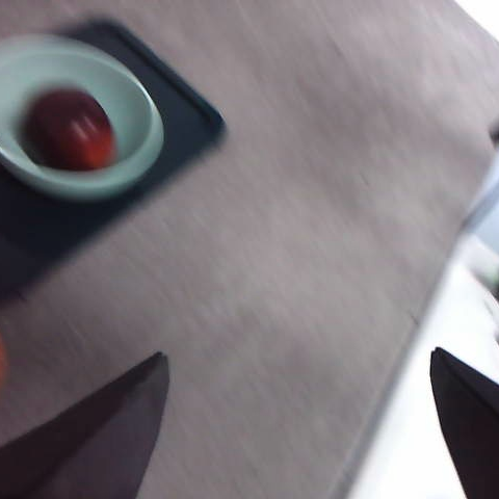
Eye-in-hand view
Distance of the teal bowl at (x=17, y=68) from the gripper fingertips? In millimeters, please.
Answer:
349
